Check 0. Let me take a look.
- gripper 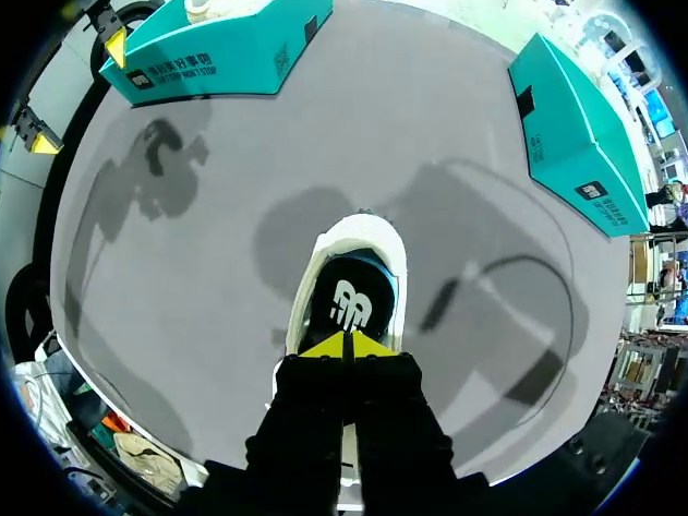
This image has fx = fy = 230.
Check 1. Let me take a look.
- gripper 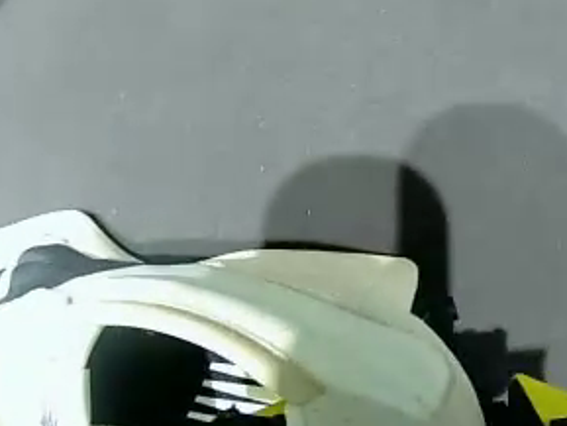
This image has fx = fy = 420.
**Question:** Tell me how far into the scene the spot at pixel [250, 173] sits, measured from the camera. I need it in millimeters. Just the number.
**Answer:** 169

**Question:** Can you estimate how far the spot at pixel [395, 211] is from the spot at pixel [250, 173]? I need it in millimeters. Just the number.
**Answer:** 60

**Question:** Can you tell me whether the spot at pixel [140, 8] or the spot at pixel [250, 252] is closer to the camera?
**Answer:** spot at pixel [250, 252]

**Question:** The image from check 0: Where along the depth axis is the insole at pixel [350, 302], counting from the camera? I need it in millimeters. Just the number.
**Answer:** 160

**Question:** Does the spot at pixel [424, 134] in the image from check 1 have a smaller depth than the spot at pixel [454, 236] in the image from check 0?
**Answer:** Yes

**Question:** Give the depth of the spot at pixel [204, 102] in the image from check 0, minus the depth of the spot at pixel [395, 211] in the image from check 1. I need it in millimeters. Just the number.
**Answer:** 98

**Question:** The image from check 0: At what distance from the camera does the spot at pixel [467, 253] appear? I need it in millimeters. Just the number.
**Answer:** 249

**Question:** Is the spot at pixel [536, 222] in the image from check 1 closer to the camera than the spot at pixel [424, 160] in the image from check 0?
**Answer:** Yes

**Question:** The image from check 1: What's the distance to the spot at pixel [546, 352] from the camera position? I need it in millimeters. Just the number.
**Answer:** 131

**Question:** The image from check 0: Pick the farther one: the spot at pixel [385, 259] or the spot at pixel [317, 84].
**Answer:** spot at pixel [317, 84]

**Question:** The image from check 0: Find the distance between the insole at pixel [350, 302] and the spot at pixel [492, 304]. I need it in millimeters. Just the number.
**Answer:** 206

